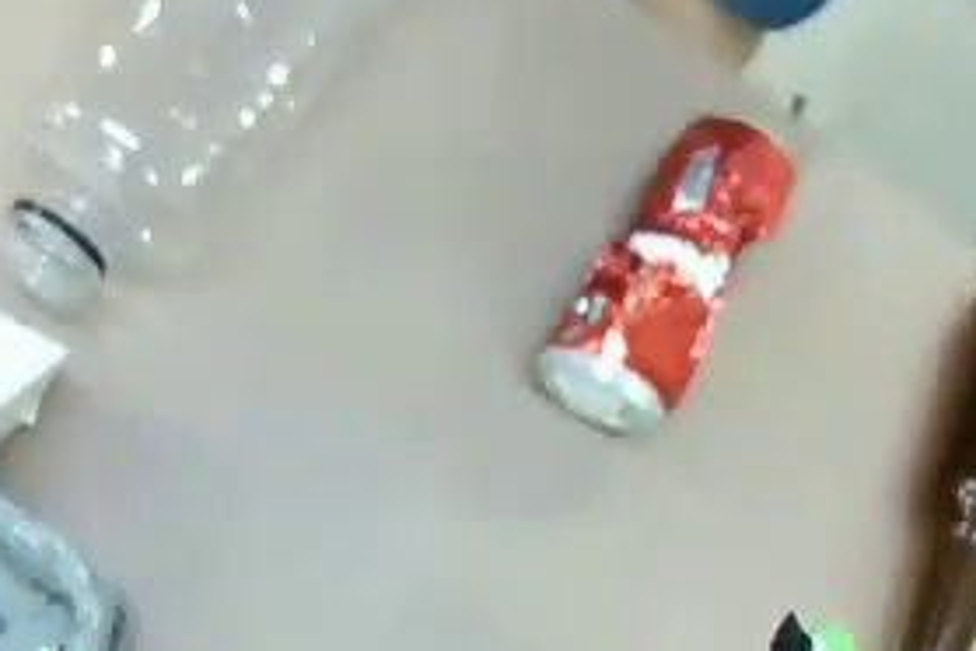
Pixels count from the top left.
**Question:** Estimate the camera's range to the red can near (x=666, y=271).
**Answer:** 46 cm

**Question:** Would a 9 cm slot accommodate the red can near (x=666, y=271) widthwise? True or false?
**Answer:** True

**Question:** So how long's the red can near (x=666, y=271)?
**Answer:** 13 cm

